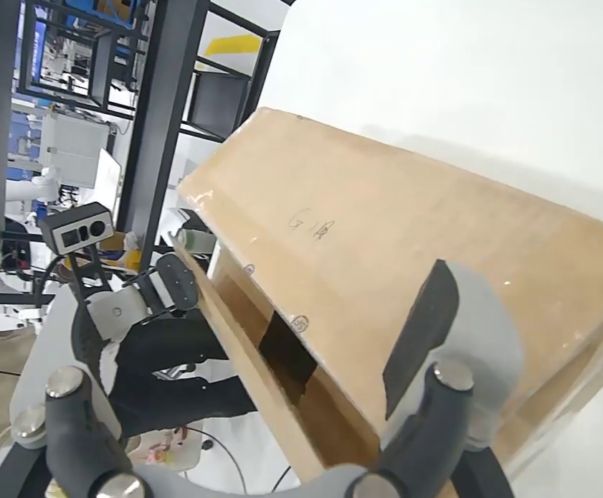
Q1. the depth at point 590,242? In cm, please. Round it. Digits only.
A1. 14

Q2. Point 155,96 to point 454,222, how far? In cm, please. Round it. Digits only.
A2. 84

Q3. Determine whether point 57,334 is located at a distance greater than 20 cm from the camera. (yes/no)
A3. No

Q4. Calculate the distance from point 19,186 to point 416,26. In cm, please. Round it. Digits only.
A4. 152

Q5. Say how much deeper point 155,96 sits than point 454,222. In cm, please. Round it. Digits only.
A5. 63

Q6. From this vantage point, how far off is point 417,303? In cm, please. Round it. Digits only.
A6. 10

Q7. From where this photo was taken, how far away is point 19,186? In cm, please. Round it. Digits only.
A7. 125

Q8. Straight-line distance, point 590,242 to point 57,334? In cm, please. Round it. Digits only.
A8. 19

